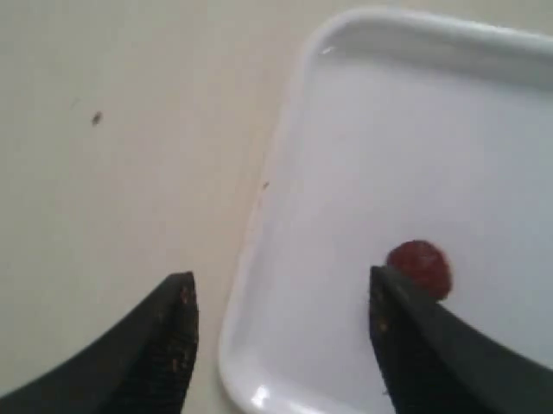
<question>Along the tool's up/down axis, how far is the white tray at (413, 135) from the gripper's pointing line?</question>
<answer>2.6 cm up</answer>
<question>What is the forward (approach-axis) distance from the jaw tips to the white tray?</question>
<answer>~8.7 cm</answer>
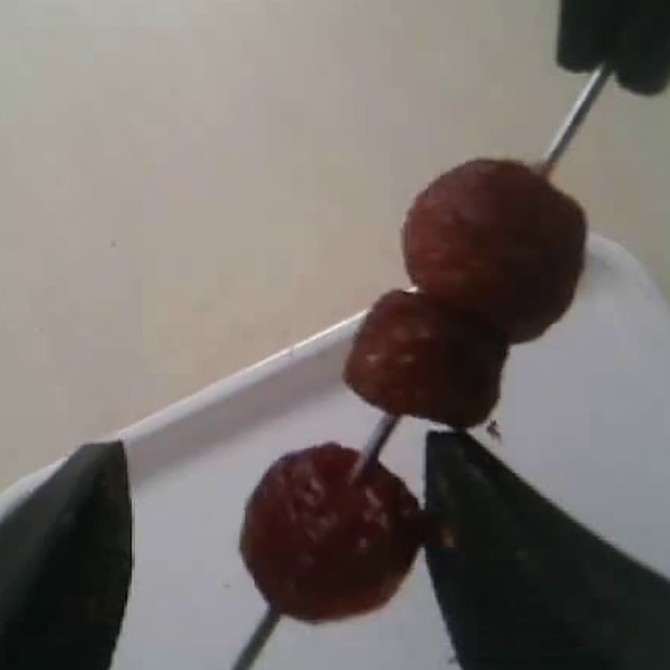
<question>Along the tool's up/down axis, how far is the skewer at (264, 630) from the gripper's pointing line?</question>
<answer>12.9 cm down</answer>
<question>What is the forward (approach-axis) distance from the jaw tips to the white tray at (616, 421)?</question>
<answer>~11.7 cm</answer>
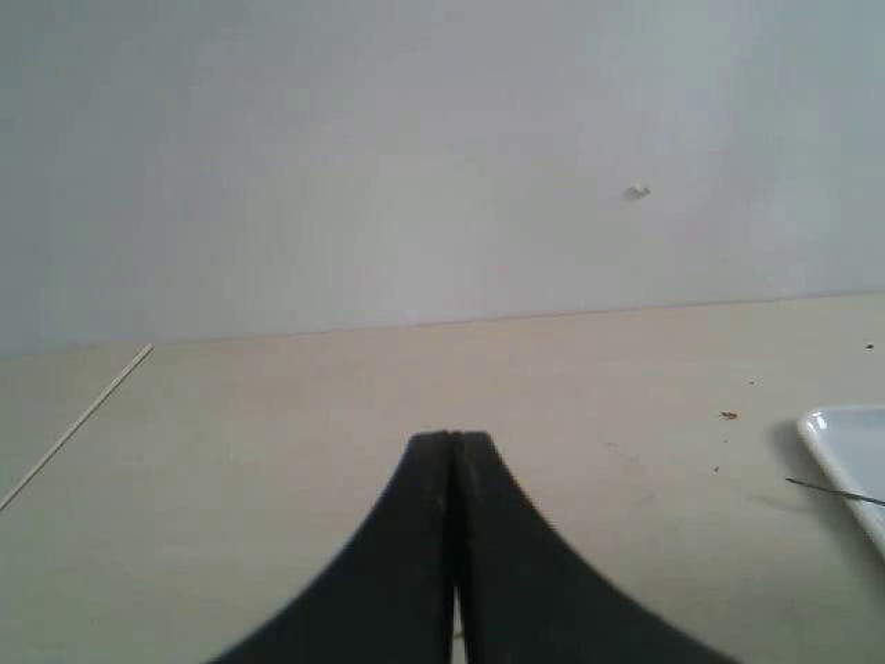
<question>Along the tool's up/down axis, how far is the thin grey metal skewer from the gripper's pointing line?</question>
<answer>18.3 cm down</answer>
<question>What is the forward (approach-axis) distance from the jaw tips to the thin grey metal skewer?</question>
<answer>~24.7 cm</answer>
